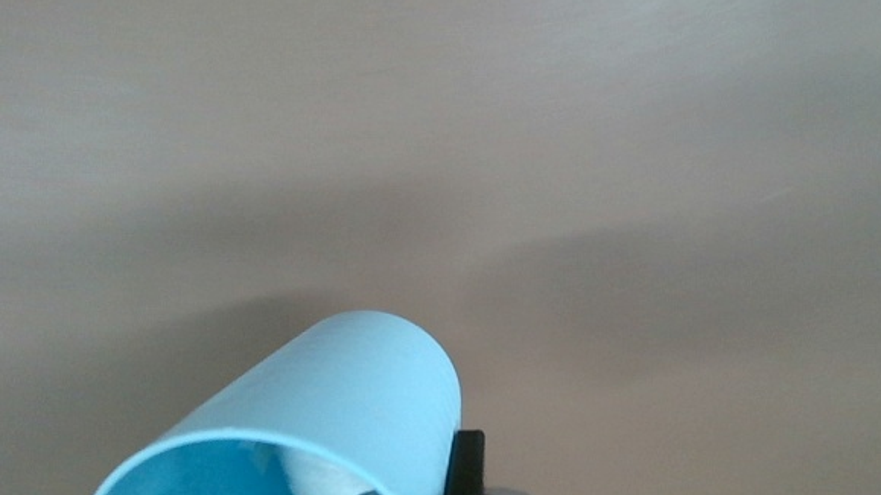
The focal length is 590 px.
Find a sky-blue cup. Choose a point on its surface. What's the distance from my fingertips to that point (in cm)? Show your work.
Where the fingertips would meet: pixel (451, 457), depth: about 16.4 cm
Sky-blue cup: pixel (350, 411), depth: about 12.6 cm
Ahead = object depth - fingertip depth = 12.6 - 16.4 = -3.8 cm
Right of the fingertips: about -1.9 cm
Down from the fingertips: about -2.4 cm
Straight-line distance = sqrt(ahead^2 + right^2 + down^2) = sqrt((-3.8)^2 + (-1.9)^2 + (-2.4)^2) = 4.9 cm
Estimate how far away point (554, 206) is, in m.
0.290
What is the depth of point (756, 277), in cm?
30.7
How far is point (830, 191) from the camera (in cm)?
30.0
